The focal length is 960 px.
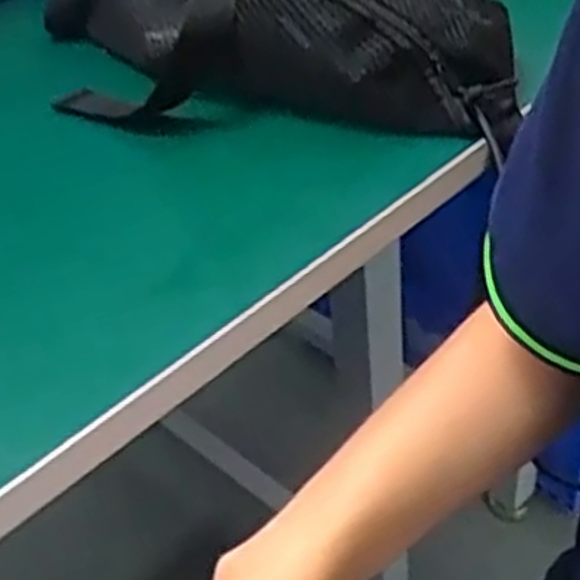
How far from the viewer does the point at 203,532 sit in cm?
106.2

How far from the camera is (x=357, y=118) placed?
48.8 centimetres

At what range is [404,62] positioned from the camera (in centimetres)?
47.8

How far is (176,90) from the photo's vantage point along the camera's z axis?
51.1 centimetres

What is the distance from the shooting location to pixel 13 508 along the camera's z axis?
1.156 feet

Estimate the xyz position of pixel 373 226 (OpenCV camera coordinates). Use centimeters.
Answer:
(3.9, -2.9, 44.4)

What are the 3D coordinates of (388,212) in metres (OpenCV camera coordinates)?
(0.047, -0.036, 0.449)

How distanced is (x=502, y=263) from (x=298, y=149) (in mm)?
154

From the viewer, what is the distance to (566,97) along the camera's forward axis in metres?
0.319

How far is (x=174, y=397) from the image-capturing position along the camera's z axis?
15.36 inches

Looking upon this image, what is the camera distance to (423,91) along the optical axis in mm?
485

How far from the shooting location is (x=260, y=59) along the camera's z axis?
50.6cm

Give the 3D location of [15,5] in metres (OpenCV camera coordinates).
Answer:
(-0.178, -0.186, 0.649)
